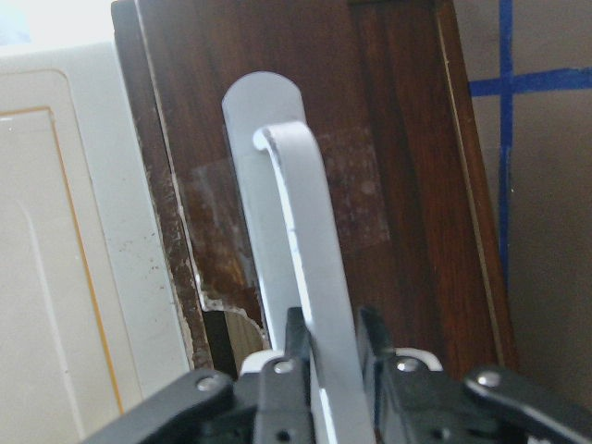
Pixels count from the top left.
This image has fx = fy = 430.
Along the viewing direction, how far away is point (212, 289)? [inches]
8.9 inches.
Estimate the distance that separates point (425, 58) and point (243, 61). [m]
0.117 meters.
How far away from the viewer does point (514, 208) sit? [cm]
26.7 centimeters.
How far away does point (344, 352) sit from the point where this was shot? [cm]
13.9 centimeters.
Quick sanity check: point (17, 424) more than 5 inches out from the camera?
Yep.
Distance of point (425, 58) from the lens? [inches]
10.8 inches.
